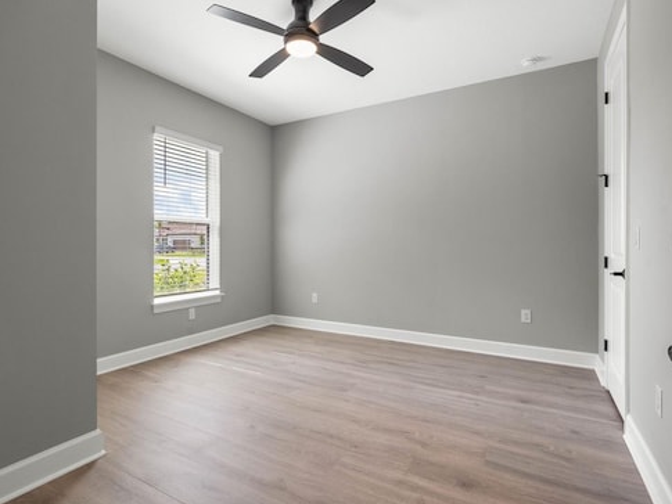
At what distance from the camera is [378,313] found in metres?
4.43

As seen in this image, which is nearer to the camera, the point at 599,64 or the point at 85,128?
the point at 85,128

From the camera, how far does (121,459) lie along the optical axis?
1.86m

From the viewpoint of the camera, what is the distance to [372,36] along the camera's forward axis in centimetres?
294

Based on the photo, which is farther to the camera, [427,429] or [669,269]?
[427,429]

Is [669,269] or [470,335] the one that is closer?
[669,269]

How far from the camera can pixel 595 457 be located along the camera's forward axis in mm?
1968

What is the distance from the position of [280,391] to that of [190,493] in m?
1.20

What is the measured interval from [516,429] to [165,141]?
393 centimetres

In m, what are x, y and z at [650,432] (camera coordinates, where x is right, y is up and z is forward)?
(1.47, -0.85, 1.78)

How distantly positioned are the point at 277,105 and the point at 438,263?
269 centimetres

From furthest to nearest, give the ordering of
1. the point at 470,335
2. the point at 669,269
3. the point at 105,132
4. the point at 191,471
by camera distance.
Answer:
the point at 470,335 > the point at 105,132 > the point at 191,471 > the point at 669,269

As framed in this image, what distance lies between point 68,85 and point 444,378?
10.6 ft

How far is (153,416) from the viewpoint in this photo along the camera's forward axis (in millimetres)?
2347

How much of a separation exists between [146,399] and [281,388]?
0.99 metres

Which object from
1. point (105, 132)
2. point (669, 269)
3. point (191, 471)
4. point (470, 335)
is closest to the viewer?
point (669, 269)

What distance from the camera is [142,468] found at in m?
1.79

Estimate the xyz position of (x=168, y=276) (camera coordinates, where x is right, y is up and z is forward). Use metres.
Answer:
(-1.82, -0.26, 3.85)

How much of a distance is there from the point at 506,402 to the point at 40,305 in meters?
2.90

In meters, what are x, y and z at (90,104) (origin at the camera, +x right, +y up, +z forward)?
(-1.29, 0.77, 1.84)

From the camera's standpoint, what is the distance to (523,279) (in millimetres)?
3687

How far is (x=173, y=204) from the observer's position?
3846 millimetres

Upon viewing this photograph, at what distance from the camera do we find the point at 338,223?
4704mm
